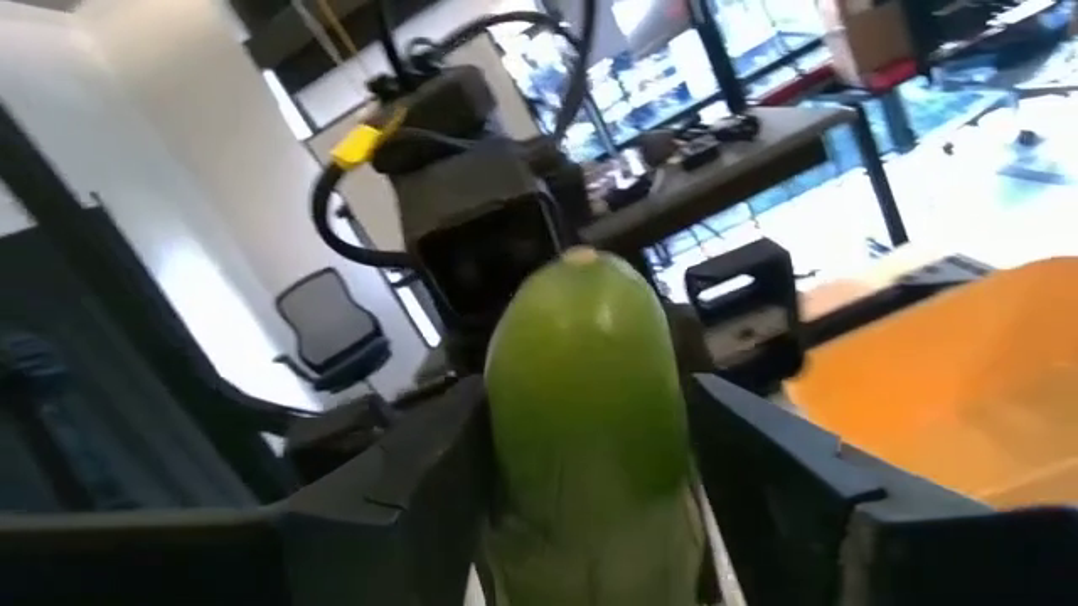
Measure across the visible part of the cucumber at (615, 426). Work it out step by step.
Physical size ≈ 3.3 cm
Edges: (492, 426), (686, 426)
Size in the image = 686 - 492 = 194 px
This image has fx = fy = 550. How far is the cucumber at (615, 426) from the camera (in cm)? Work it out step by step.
Depth = focal length × physical size / size in the image = 550 × 3.3 / 194 = 9.4 cm
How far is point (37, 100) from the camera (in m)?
2.699
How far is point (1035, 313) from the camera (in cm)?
36.3
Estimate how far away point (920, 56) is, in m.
1.767
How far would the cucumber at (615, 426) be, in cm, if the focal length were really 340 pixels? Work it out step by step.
Depth = focal length × physical size / size in the image = 340 × 3.3 / 194 = 5.8 cm
